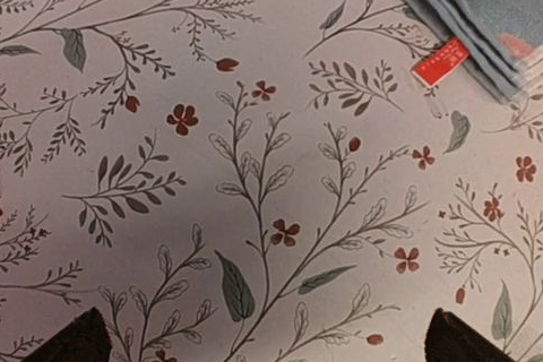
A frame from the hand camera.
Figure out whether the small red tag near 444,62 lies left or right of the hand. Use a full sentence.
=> In the photo, the small red tag near 444,62 is found to the right of the gripper.
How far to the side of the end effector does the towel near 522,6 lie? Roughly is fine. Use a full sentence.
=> Measured left/right from the fingertips, the towel near 522,6 sits 17 centimeters to the right.
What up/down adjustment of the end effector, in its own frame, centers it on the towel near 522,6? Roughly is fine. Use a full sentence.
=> The up/down move of the end effector in its own frame that lines it up with the towel near 522,6 is 8 centimeters up.
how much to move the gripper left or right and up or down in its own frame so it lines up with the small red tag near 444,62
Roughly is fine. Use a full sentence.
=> In the gripper frame, pointing the fingers straight at the small red tag near 444,62 calls for a shift of 10 centimeters to the right and 4 centimeters up.
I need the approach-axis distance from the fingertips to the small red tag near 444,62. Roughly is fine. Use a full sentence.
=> The approach depth from the fingertips to the small red tag near 444,62 is about 15 centimeters.
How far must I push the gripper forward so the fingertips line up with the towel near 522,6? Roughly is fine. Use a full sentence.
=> Projected onto the approach axis, the distance from the fingertips to the towel near 522,6 comes to 17 centimeters.
